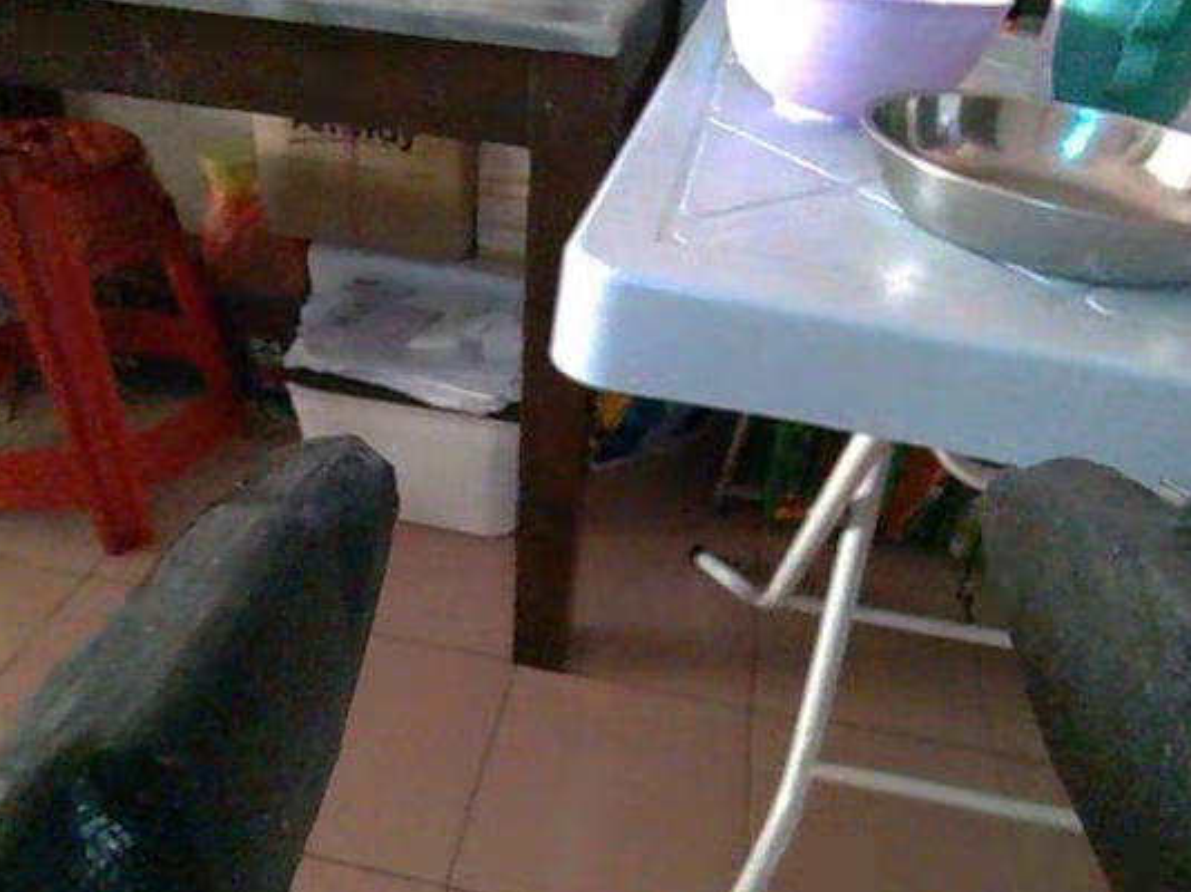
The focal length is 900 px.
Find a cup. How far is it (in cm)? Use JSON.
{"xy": [1147, 10], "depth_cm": 41.1}
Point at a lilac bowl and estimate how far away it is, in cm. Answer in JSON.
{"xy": [828, 36], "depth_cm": 41.3}
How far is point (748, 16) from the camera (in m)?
0.449
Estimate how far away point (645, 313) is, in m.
0.275
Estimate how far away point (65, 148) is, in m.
1.035
